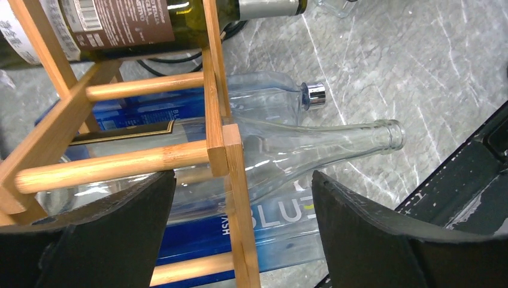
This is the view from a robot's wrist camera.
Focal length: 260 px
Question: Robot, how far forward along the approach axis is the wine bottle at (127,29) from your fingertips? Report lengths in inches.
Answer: 4.9in

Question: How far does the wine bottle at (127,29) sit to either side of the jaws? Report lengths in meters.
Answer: left 0.099m

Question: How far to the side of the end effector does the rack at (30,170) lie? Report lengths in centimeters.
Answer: left 10.3cm

